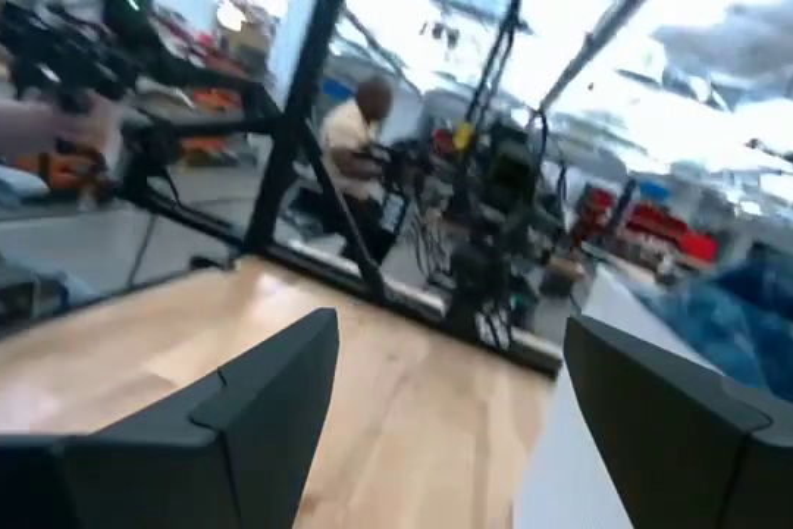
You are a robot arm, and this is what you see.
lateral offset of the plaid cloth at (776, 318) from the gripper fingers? 16.9 cm to the right.
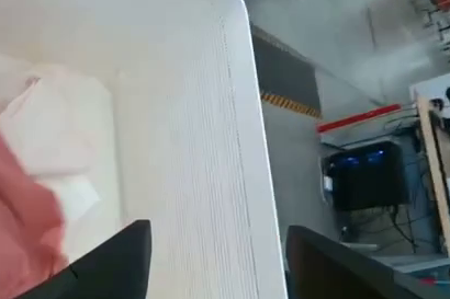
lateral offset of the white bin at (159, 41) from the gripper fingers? 3.7 cm to the left.
